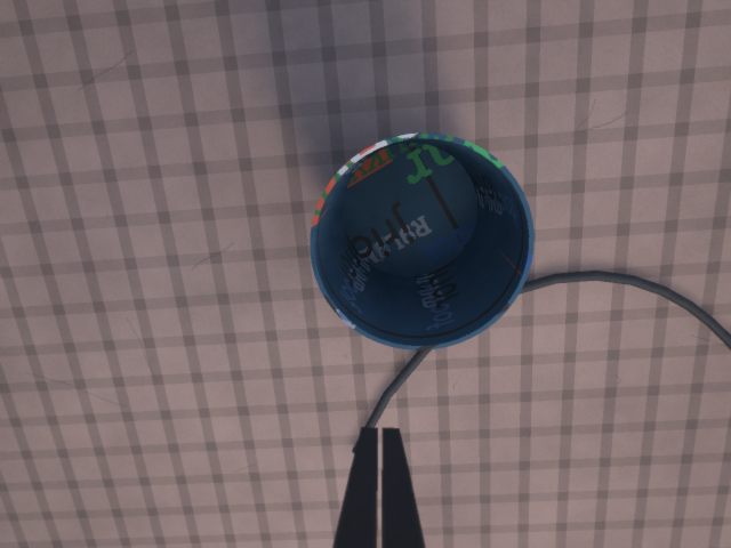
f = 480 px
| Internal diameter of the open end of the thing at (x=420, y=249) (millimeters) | 56 |
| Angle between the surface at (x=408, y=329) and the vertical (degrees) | 0 |
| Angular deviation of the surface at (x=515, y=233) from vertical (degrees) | 1 |
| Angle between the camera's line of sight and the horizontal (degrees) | 73 |
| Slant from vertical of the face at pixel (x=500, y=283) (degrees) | 1 |
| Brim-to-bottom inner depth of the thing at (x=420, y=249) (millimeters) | 56 |
